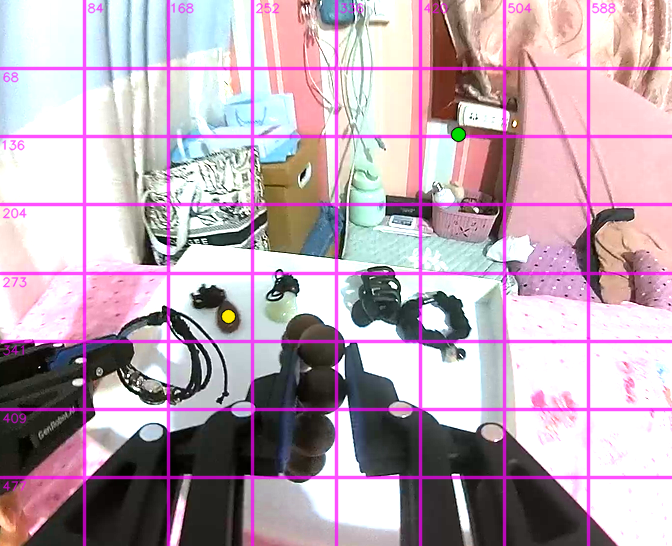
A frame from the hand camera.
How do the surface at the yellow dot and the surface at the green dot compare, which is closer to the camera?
The surface at the yellow dot.
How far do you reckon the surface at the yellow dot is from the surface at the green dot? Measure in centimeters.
78.5 centimetres.
